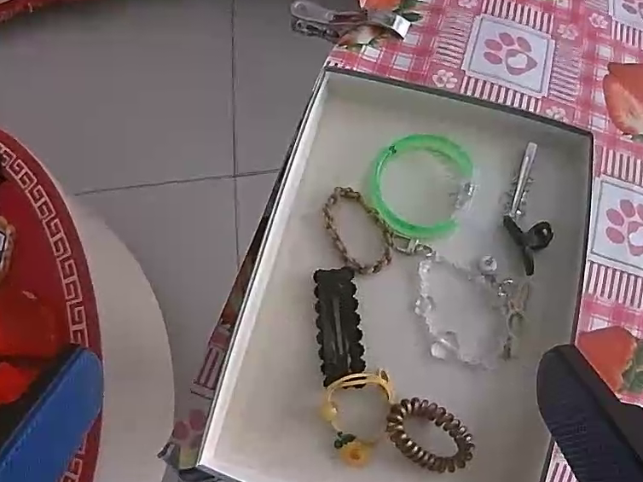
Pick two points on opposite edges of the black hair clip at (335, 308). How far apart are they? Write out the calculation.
True span ≈ 7.1 cm
Endpoints: (331, 269), (344, 376)
Apparent span = √((344 - 331)² + (376 - 269)²) = 108 px
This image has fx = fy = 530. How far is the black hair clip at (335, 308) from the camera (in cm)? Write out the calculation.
Distance = focal length × true span / apparent span = 530 × 7.1 / 108 = 34.8 cm
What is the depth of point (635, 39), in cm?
42.0
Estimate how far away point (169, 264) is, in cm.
92.8
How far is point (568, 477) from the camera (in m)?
0.30
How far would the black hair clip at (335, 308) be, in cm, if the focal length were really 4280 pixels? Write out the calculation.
Distance = focal length × true span / apparent span = 4280 × 7.1 / 108 = 281.4 cm
